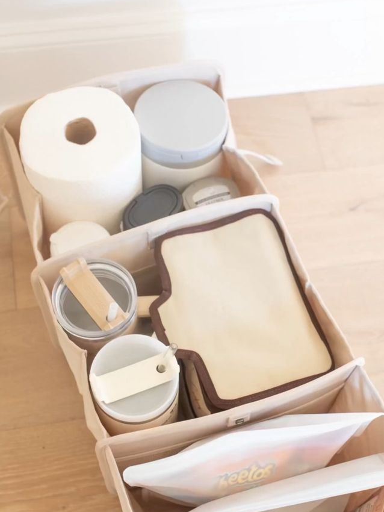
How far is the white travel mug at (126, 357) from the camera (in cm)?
75.4
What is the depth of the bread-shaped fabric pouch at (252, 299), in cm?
80.5
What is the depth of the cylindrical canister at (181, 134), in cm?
93.7
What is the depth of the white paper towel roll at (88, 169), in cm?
86.4
